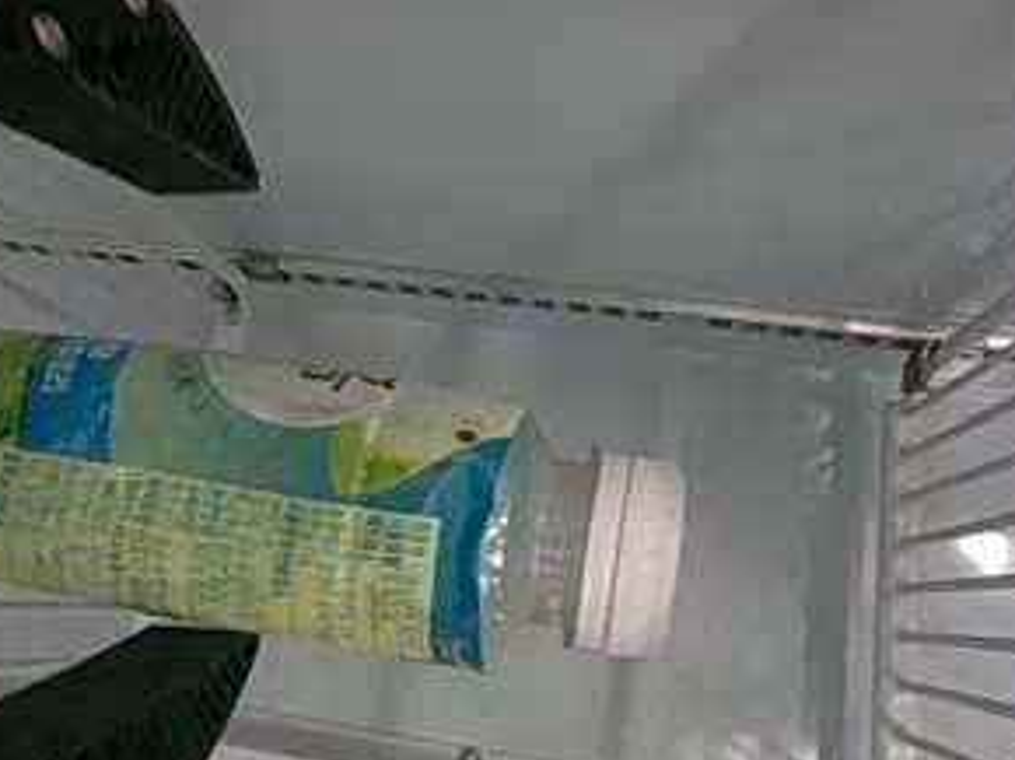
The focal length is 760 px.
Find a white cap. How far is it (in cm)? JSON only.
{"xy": [631, 555], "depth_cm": 14.2}
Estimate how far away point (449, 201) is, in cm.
24.7
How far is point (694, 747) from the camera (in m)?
0.300
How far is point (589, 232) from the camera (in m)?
0.252
